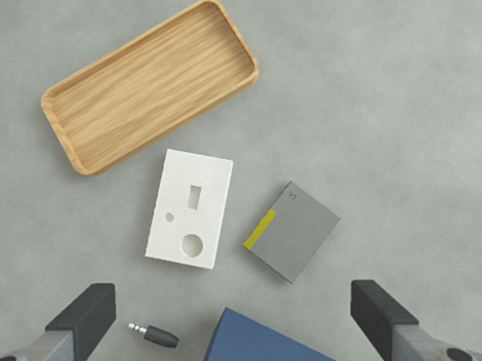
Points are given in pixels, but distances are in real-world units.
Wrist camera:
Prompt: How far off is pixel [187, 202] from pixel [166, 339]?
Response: 97 millimetres

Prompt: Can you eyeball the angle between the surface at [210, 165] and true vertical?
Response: 90°

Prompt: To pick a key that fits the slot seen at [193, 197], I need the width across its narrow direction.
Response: 9 millimetres

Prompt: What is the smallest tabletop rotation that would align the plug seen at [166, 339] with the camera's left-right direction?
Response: 19°

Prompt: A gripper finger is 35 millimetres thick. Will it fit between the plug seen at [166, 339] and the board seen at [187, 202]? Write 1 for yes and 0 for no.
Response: 1

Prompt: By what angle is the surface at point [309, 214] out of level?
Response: 0°

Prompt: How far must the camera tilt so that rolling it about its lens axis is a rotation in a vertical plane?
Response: 85°

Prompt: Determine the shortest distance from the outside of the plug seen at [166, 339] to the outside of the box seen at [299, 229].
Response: 81 millimetres

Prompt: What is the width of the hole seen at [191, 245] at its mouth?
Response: 17 millimetres

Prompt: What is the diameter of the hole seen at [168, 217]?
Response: 7 millimetres

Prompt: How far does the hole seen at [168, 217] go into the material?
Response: 3 millimetres

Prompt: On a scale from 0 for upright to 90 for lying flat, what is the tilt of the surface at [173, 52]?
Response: 90°

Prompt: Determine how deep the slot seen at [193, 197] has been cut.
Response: 4 millimetres

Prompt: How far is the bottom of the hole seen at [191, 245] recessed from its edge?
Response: 6 millimetres

